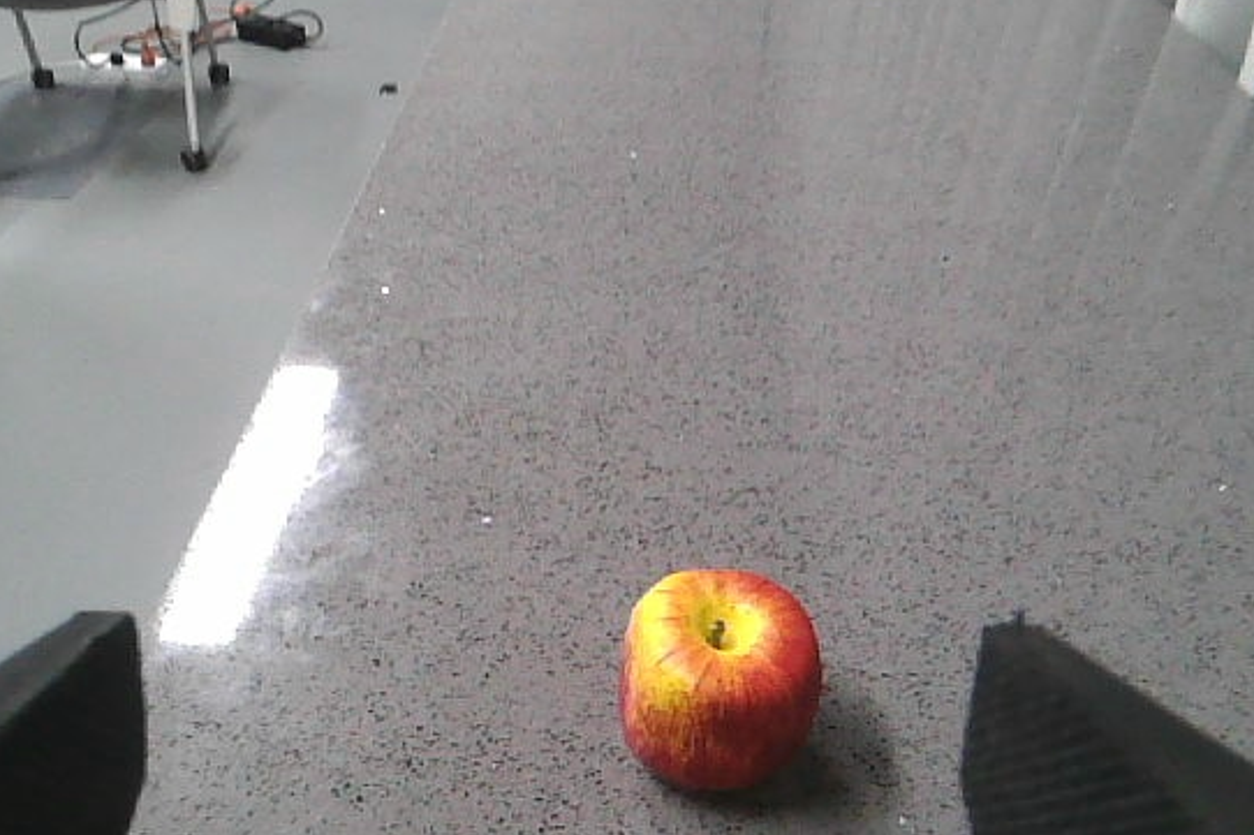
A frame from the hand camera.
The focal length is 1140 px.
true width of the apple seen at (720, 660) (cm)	6.6
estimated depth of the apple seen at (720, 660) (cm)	36.8
